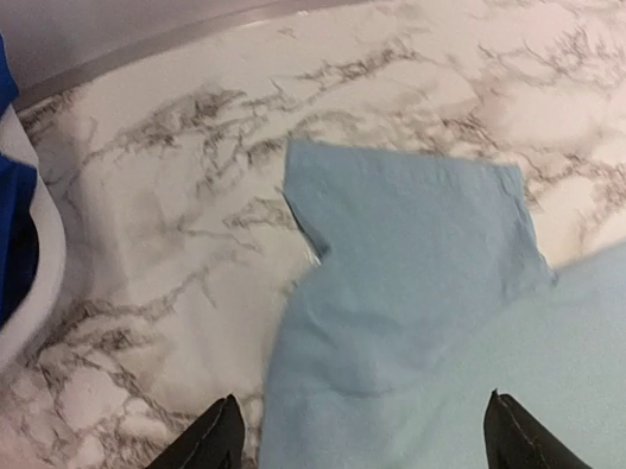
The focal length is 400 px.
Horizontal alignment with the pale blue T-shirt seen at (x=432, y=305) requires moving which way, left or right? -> right
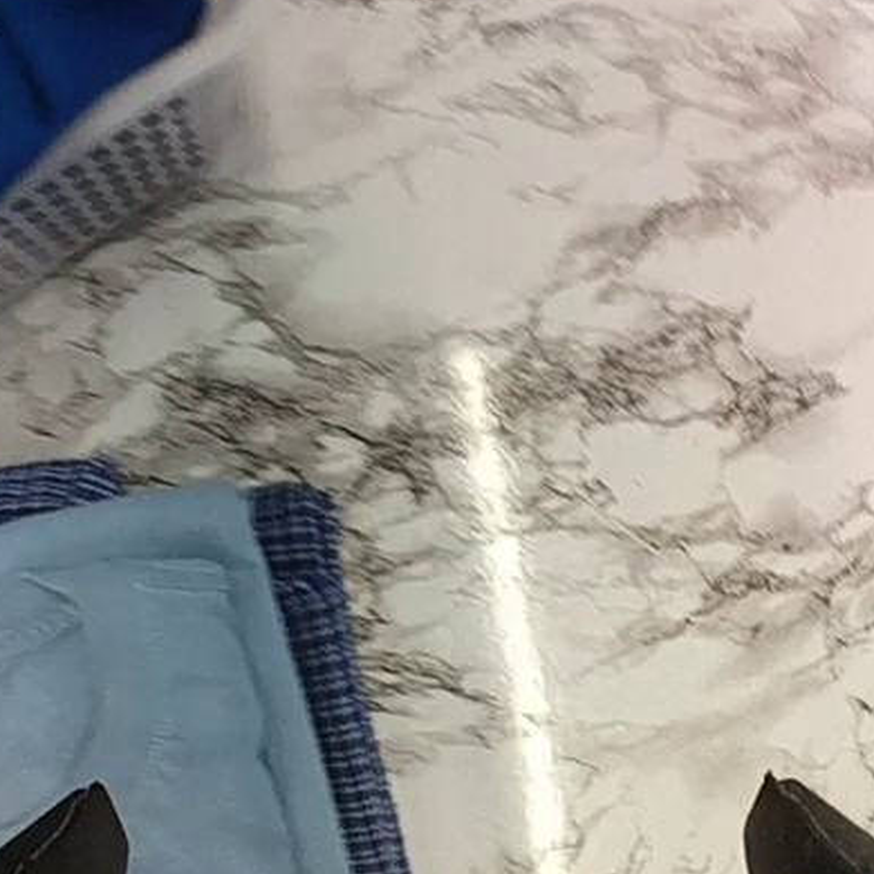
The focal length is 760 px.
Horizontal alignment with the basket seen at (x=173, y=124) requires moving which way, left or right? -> left
